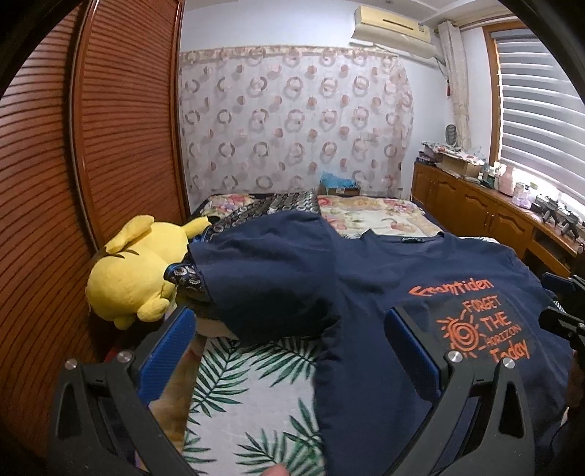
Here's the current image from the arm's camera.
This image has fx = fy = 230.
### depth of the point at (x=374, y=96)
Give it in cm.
About 168.9 cm.

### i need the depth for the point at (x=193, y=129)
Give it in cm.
Looks like 175.6 cm.

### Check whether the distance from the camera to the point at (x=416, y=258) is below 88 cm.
Yes

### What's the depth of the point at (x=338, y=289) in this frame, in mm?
Its depth is about 231 mm.

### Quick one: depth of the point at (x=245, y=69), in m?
It's about 1.533 m away.

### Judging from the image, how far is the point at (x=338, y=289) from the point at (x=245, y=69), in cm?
Around 211.4 cm, point to point.

